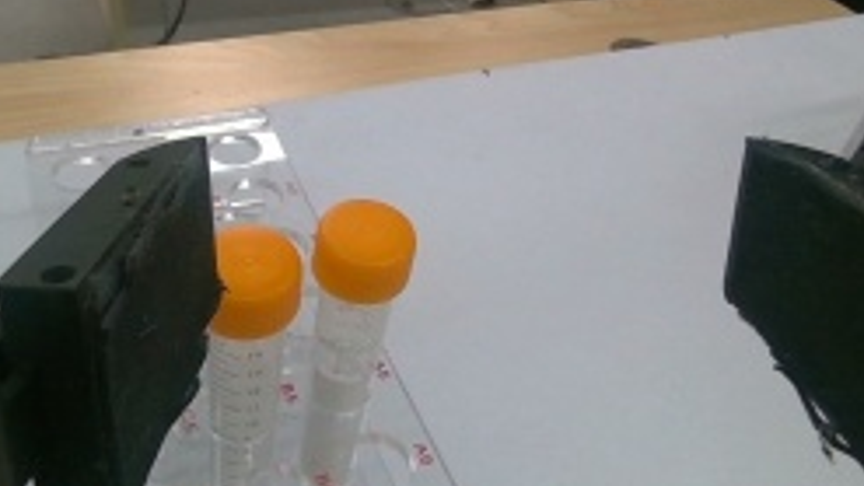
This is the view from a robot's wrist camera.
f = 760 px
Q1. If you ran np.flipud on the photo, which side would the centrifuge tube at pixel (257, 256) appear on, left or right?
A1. Left

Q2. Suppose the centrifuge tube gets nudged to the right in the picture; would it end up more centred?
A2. Yes

